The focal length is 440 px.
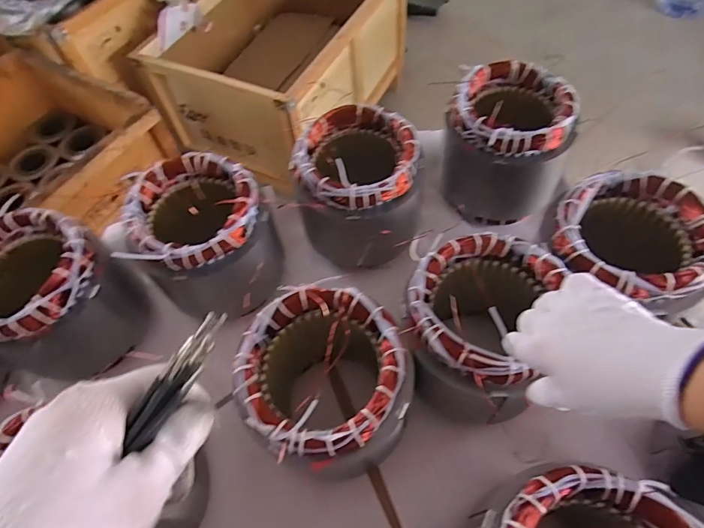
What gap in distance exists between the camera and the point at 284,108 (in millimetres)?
1303

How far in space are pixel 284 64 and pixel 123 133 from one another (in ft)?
3.81

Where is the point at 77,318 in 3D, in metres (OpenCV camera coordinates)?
(-0.281, 0.056, 0.449)

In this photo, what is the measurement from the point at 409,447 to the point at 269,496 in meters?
0.15

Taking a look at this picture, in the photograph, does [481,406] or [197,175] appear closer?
[481,406]

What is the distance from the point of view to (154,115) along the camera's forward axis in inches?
46.16

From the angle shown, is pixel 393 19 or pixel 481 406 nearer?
pixel 481 406

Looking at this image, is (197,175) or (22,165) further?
(22,165)

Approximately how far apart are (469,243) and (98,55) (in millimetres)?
1704

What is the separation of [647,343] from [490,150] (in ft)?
0.98

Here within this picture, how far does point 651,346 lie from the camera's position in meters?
0.25

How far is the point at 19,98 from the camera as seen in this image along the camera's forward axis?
4.650 feet

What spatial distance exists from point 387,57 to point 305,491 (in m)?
1.92

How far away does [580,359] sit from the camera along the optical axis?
0.893ft

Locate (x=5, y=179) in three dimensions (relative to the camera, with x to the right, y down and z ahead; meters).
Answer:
(-1.074, -0.262, 1.358)

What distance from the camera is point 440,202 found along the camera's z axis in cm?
62.8

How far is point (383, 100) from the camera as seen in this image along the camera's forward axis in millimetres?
2068

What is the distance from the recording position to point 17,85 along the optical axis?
140.3 centimetres

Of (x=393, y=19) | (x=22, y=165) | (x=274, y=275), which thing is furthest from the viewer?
(x=393, y=19)

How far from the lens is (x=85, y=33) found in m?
1.51

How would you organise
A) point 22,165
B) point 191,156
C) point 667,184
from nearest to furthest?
point 667,184
point 191,156
point 22,165

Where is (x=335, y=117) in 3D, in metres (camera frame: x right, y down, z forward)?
(-0.019, -0.170, 0.507)

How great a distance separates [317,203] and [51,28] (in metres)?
1.49
